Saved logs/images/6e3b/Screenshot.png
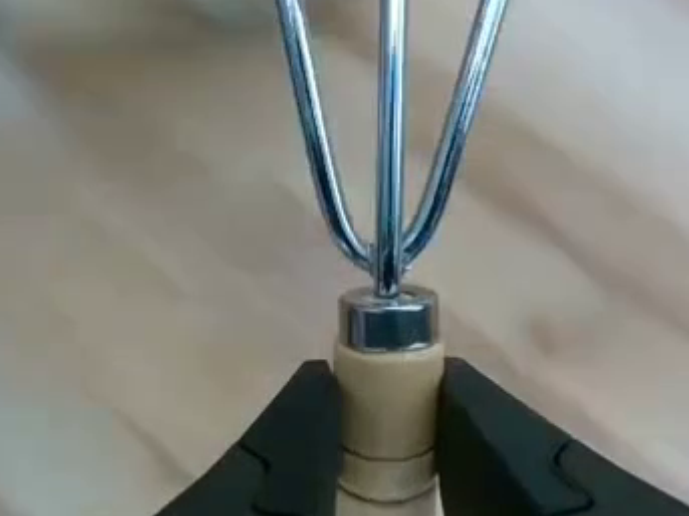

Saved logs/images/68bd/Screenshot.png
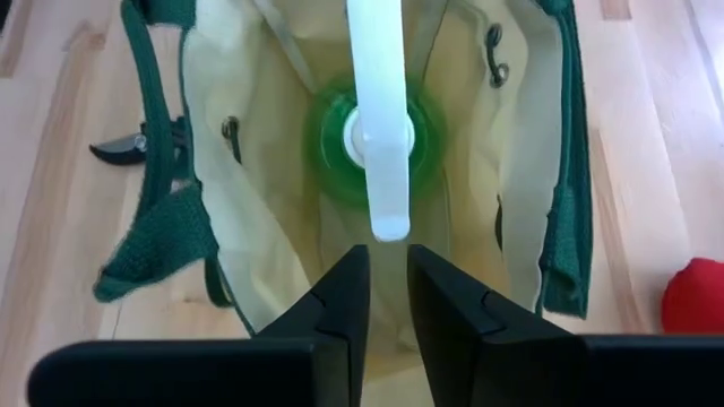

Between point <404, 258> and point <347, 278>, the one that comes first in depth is point <347, 278>.
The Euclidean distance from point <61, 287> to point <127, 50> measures 7.8 in.
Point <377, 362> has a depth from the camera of 8.8 in.
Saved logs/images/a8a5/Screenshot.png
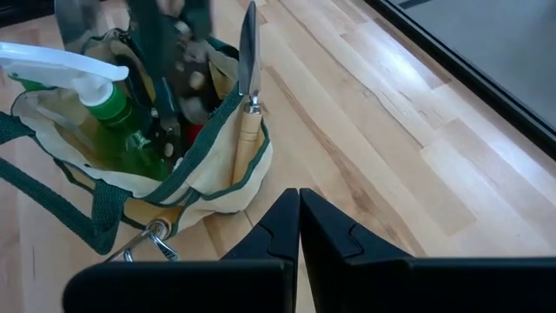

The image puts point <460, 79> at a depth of 16.1 in.
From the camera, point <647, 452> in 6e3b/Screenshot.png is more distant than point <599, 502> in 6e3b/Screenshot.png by 4.8 in.
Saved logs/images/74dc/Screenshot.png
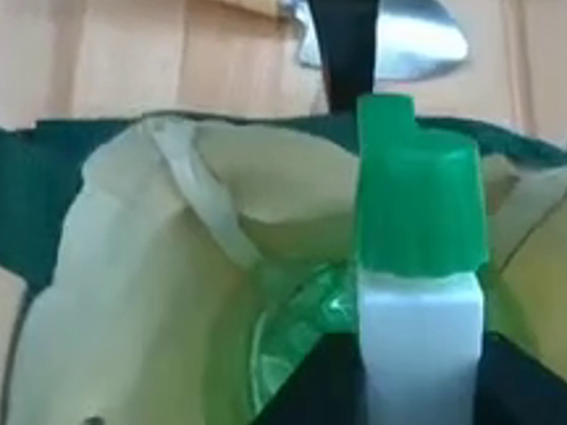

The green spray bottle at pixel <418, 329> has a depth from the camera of 3.8 in.
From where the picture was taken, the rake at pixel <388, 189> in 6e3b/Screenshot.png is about 4.1 in away.
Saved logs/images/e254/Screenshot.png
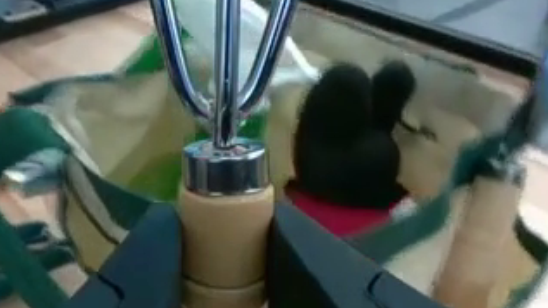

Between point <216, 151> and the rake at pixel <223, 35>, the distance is 0.8 in.
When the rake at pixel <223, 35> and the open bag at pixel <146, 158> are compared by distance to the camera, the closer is the rake.
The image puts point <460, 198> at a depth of 7.7 in.
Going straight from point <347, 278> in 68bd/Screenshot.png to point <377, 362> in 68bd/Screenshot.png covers 6.5 in.
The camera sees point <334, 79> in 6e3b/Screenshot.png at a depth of 7.8 in.
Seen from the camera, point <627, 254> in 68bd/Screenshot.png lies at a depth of 9.6 in.
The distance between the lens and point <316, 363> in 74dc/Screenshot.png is 3.7 in.
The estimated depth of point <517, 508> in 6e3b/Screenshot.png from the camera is 2.6 in.
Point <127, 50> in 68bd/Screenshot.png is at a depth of 12.3 in.
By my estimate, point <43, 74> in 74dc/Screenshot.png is 14.5 in from the camera.
